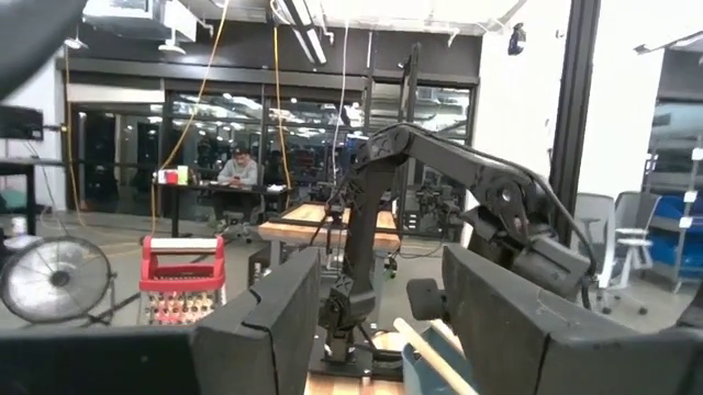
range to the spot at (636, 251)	284 centimetres.
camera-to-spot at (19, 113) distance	331 centimetres.
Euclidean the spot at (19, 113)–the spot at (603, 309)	573 centimetres.
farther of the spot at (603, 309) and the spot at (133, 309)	The spot at (603, 309).
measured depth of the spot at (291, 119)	467 centimetres.
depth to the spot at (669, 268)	383 centimetres.
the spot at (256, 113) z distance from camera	466 centimetres.
